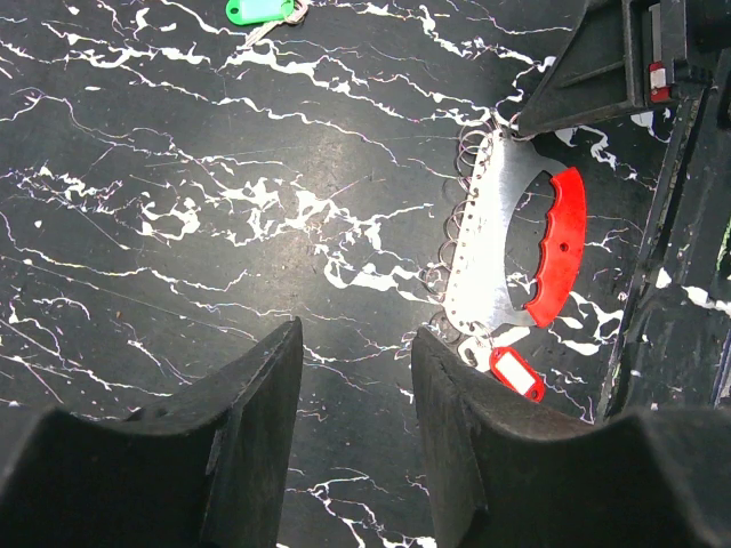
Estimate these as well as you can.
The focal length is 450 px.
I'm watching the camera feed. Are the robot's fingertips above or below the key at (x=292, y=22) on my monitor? below
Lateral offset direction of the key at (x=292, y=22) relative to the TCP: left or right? left
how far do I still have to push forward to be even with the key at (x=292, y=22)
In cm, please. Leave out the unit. 26.4
